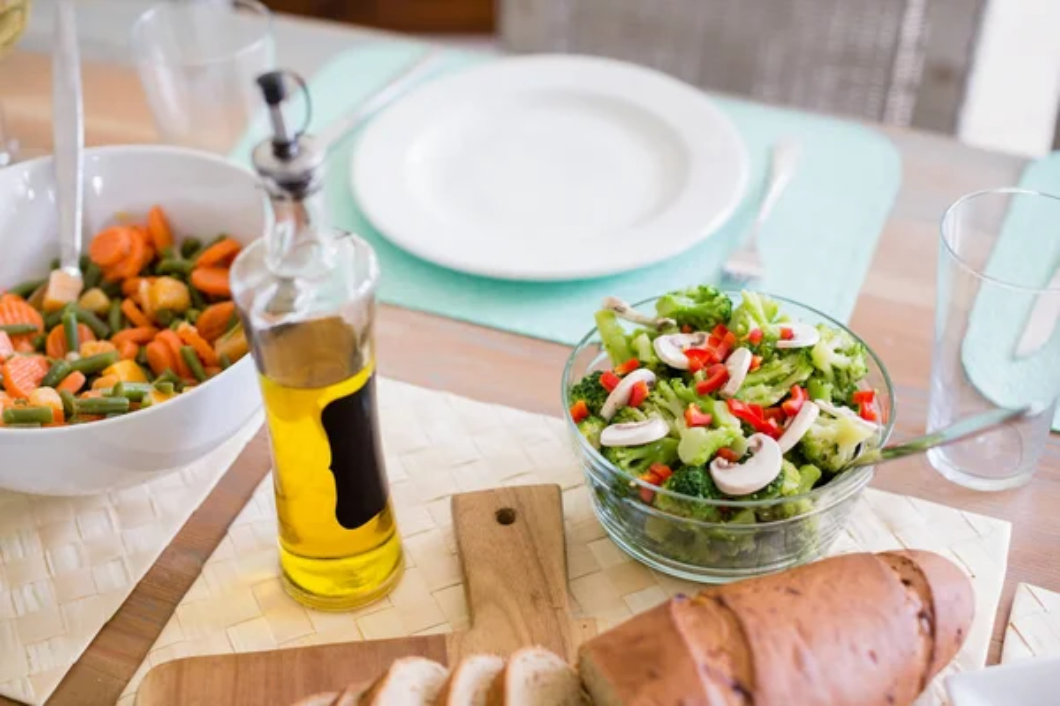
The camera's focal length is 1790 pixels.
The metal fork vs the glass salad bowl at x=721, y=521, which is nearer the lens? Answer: the glass salad bowl
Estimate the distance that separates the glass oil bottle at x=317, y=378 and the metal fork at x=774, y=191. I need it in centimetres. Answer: 44.2 cm
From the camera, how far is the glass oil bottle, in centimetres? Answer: 86.4 cm
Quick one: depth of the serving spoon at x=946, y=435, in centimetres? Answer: 86.3 cm
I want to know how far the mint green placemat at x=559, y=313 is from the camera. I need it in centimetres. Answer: 112.2 cm
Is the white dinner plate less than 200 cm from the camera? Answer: yep
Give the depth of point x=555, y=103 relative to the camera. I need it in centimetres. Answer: 130.8 cm
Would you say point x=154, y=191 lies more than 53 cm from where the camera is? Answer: yep
